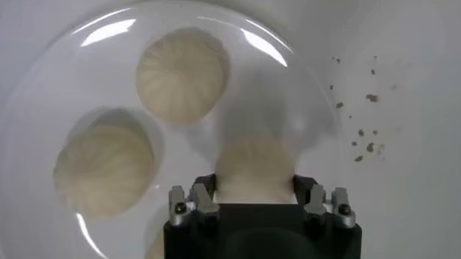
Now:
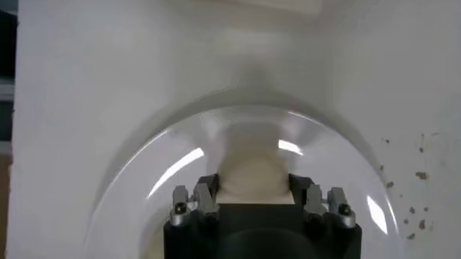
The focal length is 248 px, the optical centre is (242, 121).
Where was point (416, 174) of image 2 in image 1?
[367, 96]
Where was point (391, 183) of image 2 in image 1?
[341, 104]
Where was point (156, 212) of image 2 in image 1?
[86, 117]
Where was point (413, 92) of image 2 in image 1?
[366, 12]
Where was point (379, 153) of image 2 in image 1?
[329, 72]
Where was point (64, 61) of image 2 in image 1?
out of view
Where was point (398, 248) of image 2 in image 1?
[343, 166]
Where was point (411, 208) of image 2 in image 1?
[360, 130]
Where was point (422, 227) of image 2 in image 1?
[371, 150]
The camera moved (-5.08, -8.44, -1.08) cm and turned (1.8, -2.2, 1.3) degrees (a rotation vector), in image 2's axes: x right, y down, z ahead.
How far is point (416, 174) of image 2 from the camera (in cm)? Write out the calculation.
In image 1: (367, 96)
Lens distortion: small
Without the rotation = (367, 96) rotated by (-1.8, 2.2, -1.3) degrees = (378, 100)
Shift in y = 100 - 174 = -74 px
Pixels from centre = 100 - 121 = -21 px
Depth = (focal length × move down - pixels from centre × move ahead) / shift = (248 × (-8.44) - (-21) × (-1.08)) / (-74) = (-2093.12 - 22.68) / (-74) = -2115.8 / (-74) = 28.6 cm
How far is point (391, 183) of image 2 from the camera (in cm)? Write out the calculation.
In image 1: (341, 104)
Lens distortion: small
Without the rotation = (341, 104) rotated by (-1.8, 2.2, -1.3) degrees = (352, 109)
Shift in y = 109 - 183 = -74 px
Pixels from centre = 109 - 121 = -12 px
Depth = (focal length × move down - pixels from centre × move ahead) / shift = (248 × (-8.44) - (-12) × (-1.08)) / (-74) = (-2093.12 - 12.96) / (-74) = -2106.08 / (-74) = 28.5 cm
